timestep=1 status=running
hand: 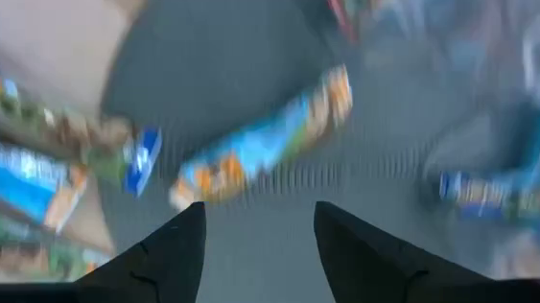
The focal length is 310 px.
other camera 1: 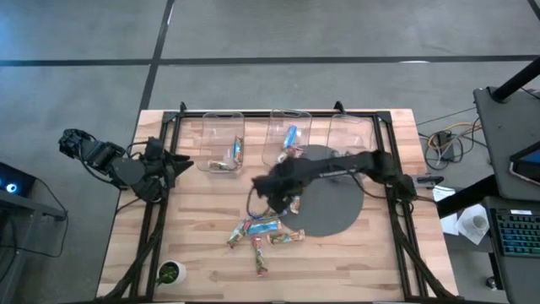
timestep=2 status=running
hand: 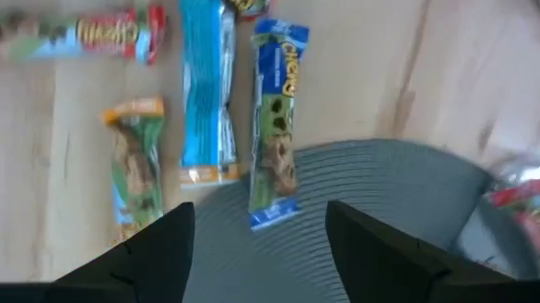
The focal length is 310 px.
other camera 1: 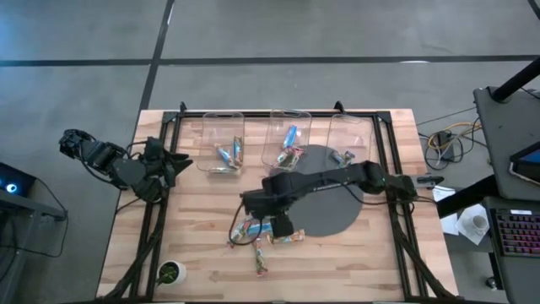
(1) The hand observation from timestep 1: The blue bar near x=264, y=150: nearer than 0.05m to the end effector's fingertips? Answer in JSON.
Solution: {"result": false}
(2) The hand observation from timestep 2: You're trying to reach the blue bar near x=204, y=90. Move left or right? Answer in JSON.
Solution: {"result": "left"}
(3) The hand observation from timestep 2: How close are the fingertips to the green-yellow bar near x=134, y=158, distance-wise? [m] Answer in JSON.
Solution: {"result_m": 0.123}
